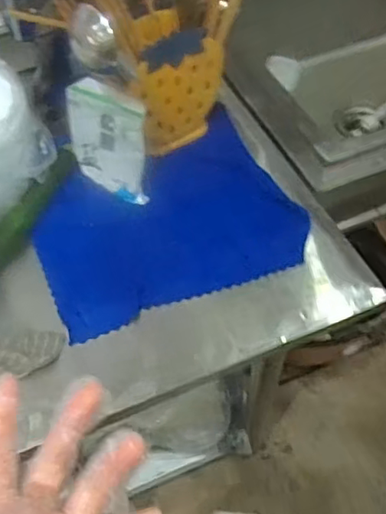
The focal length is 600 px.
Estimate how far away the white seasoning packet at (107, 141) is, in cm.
74.9
